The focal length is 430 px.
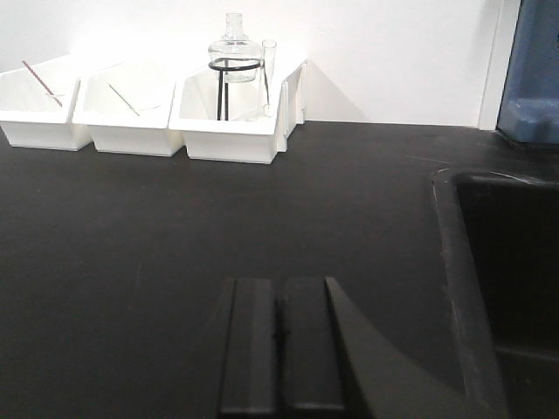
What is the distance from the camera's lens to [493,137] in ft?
2.190

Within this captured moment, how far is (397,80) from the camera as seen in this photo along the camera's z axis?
72.0 cm

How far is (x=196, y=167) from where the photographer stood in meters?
0.612

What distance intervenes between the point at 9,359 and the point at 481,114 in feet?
2.300

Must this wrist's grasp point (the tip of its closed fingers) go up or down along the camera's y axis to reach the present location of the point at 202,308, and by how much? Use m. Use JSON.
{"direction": "down", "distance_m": 0.063}

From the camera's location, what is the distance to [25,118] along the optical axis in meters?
0.657

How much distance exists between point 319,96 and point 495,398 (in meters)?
0.584

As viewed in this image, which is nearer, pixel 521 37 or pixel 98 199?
pixel 98 199

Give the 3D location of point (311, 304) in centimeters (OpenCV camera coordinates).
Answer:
(0.7, 2.5, 9.9)

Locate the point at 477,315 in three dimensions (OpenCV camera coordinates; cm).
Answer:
(15.1, 9.2, 33.3)

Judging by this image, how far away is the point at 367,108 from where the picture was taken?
754 mm

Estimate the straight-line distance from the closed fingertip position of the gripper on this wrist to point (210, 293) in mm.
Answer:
262

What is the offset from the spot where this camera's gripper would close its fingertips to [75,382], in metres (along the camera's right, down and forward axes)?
(-0.138, 0.097, 0.174)

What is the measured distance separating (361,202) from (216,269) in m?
0.195

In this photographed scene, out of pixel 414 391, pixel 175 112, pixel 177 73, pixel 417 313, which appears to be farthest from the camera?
pixel 177 73

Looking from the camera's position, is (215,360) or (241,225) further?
(241,225)

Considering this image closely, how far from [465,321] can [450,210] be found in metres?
0.175

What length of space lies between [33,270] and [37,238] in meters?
0.061

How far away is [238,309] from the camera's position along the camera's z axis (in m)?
0.099

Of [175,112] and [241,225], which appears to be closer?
[241,225]

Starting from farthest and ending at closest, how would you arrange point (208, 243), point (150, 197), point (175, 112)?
point (175, 112) → point (150, 197) → point (208, 243)

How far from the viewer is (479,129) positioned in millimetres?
702

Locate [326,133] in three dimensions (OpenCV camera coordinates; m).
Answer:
(0.076, -0.103, 0.716)

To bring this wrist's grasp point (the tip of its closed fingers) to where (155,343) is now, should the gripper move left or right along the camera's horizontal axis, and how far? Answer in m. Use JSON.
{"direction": "left", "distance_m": 0.092}

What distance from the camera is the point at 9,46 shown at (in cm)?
86.6

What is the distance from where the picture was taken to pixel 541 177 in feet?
1.788

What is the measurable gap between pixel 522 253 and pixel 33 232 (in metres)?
0.594
